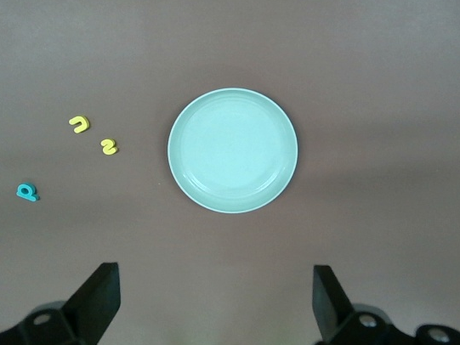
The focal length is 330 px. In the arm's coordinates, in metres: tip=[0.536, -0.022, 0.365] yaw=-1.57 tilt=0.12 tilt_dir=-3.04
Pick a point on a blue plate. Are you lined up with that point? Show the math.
Blue plate: at (232, 147)
Spot straight below the gripper: (228, 137)
Error right in the picture ~ 0.006 m
Error up in the picture ~ -0.015 m
Picture right, in the arm's axes = (cos(yaw), sin(yaw)) = (cos(-1.57), sin(-1.57)) = (0.001, -1.000)
Picture up, in the arm's axes = (-sin(yaw), cos(yaw)) = (1.000, 0.001)
Move = error right * picture right + error up * picture up = 0.006 * (0.001, -1.000) + (-0.015) * (1.000, 0.001) = (-0.015, -0.006) m
New position = tip + move = (0.536, -0.022) + (-0.015, -0.006) = (0.521, -0.028) m
Length of the move = sqrt((-0.015)**2 + (-0.006)**2) = 0.016 m
Lined up (within 0.02 m)? 0.016 < 0.02, so yes
